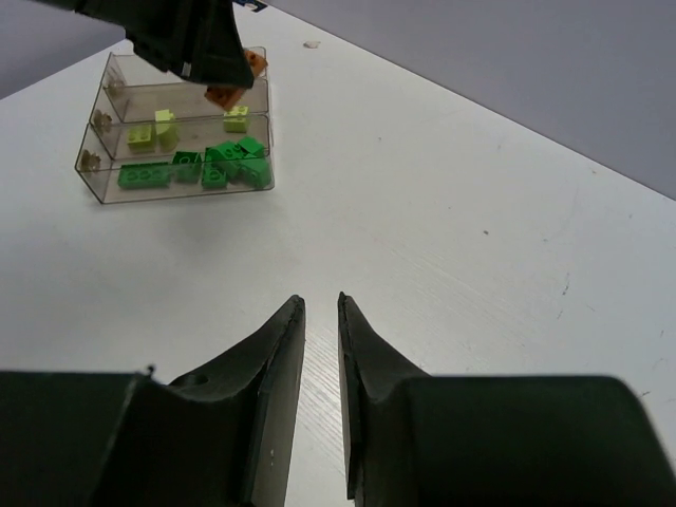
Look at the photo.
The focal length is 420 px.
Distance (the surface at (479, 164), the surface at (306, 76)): 32 centimeters
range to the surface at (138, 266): 48 centimeters
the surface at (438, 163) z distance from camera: 58 centimeters
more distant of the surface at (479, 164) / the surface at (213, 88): The surface at (479, 164)
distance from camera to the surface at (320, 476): 37 centimeters
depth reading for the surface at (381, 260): 49 centimeters
